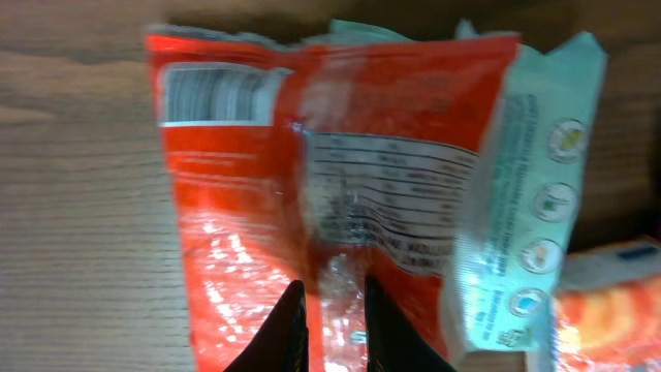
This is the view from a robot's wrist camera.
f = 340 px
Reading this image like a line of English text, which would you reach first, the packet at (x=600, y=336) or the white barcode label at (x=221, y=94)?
the white barcode label

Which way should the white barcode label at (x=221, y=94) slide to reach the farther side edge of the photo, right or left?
right

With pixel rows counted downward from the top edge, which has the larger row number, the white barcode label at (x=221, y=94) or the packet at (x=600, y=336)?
the packet

